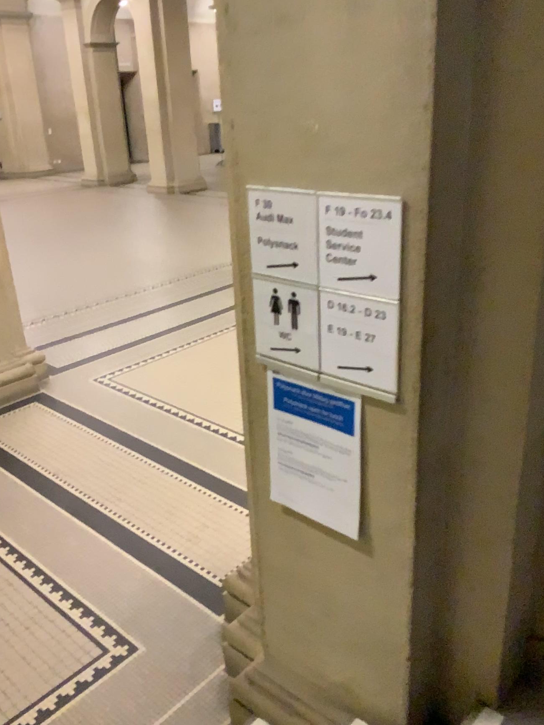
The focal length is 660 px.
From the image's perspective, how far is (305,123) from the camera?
140cm

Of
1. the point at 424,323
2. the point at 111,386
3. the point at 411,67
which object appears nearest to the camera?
the point at 411,67

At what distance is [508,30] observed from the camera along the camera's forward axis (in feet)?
3.97

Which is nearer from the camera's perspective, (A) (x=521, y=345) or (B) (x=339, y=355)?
(A) (x=521, y=345)

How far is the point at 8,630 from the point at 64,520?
0.74 meters

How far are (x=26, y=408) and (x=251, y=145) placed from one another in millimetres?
3652

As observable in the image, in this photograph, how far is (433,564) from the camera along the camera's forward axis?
1.72 meters

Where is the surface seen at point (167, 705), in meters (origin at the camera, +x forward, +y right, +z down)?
(2.38, -0.37, 1.22)

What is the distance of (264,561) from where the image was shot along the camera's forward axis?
203cm

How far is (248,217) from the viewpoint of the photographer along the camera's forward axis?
160 cm

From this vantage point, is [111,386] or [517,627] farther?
[111,386]

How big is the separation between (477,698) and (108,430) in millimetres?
3014

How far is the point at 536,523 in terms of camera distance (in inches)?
67.2

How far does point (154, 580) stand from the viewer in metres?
2.99

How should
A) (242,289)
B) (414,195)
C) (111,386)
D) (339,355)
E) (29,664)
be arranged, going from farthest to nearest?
(111,386), (29,664), (242,289), (339,355), (414,195)

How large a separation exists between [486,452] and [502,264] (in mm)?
448

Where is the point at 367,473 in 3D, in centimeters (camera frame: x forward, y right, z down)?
(161, 23, 27)

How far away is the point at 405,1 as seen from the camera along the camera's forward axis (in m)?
1.18

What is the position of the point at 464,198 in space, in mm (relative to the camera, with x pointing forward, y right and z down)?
(1365, 400, -340)

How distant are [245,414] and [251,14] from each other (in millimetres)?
1080

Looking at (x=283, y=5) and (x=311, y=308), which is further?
(x=311, y=308)

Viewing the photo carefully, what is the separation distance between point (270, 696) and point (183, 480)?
1.70 m

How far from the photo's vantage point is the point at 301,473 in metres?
1.75
